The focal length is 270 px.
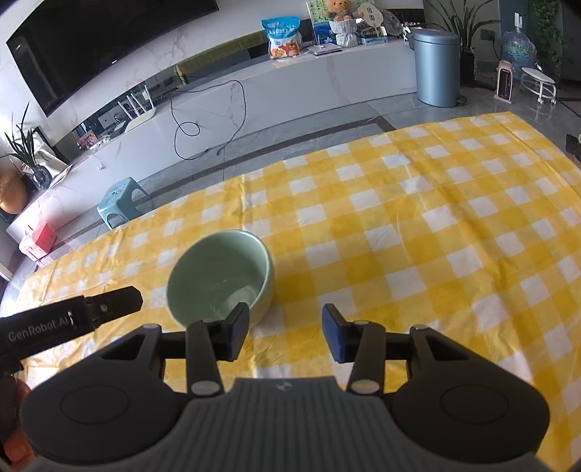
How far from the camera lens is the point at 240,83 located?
1129mm

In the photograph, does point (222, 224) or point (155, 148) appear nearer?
point (222, 224)

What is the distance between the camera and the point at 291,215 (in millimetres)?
314

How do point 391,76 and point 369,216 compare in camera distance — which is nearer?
point 369,216

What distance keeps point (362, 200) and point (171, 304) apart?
226 millimetres

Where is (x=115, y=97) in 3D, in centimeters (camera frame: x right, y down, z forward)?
(-101.3, -87.8, 120.2)

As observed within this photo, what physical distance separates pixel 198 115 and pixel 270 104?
366mm

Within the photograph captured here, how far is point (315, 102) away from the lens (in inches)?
49.57

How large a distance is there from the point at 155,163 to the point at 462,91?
72.83 inches

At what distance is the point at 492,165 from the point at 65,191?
2.008 metres

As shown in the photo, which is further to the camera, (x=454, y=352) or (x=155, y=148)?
(x=155, y=148)

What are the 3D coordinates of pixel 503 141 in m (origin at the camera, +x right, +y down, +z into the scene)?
(0.338, -0.160, 0.298)

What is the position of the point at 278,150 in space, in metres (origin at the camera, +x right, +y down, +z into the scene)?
(-0.035, -0.427, 1.178)

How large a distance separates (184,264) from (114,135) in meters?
1.465

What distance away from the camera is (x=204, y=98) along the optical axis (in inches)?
45.28

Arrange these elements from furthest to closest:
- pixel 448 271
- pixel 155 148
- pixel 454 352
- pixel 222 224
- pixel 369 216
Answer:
pixel 155 148 > pixel 222 224 > pixel 369 216 > pixel 448 271 > pixel 454 352

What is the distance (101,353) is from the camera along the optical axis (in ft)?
0.205

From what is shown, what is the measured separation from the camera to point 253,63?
1251 mm

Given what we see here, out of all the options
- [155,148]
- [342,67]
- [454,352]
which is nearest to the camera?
[454,352]

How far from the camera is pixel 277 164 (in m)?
0.387

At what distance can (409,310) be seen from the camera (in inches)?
8.22

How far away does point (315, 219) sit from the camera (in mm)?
300

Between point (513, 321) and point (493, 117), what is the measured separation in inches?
15.18
